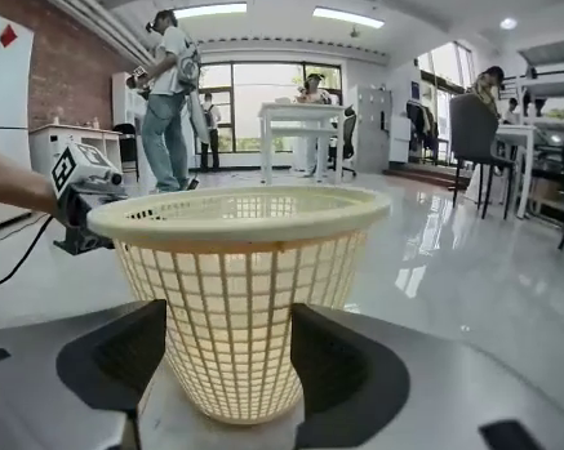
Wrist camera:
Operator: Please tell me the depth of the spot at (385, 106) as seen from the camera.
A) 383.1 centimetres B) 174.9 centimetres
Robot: A) 383.1 centimetres
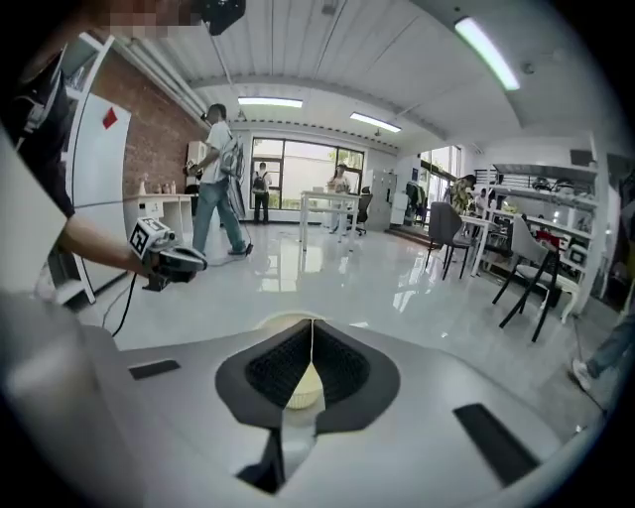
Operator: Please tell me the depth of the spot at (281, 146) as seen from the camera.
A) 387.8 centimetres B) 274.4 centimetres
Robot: A) 387.8 centimetres
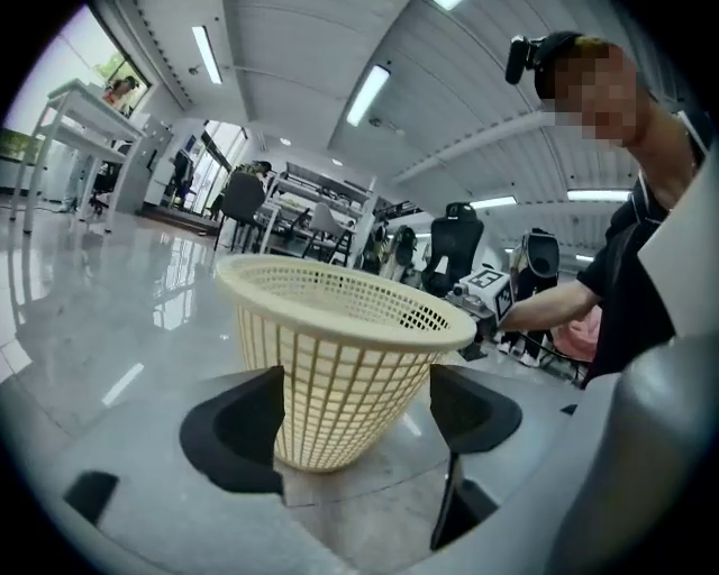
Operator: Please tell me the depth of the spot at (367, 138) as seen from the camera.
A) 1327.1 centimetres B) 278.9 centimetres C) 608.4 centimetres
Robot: B) 278.9 centimetres
